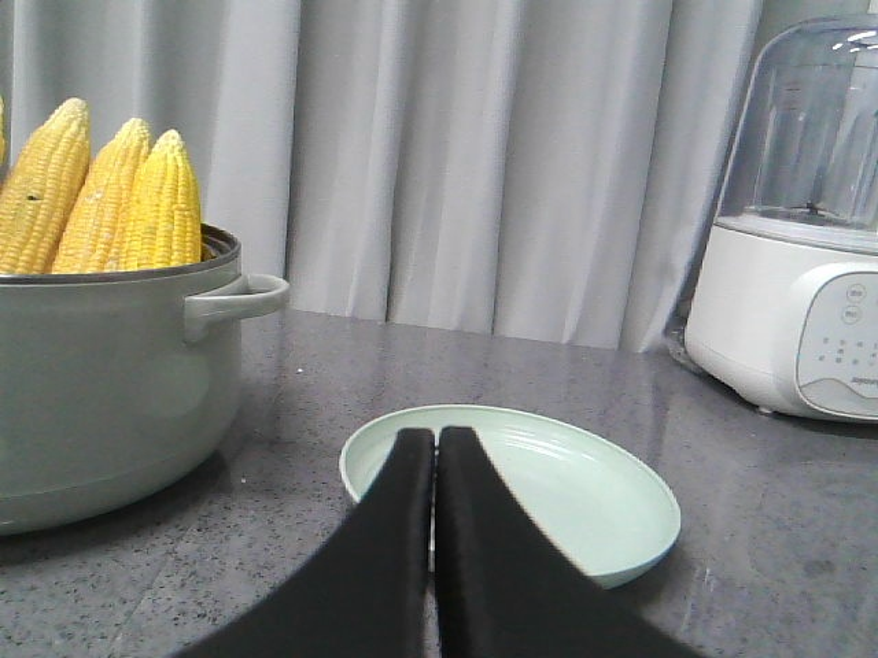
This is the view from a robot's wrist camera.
The lateral move that lines the hand up with the cream plate is 10 cm to the right.
In gripper coordinates, the vertical delta from the gripper's pointing axis to the cream plate is 19 cm down.
The horizontal offset in the image from the tool tip to the corn near (99, 211) is 21 cm to the left.
Compared with the jaws, the pot is off to the left.
Along the tool axis, the corn near (99, 211) sits beyond the tool tip by 33 cm.
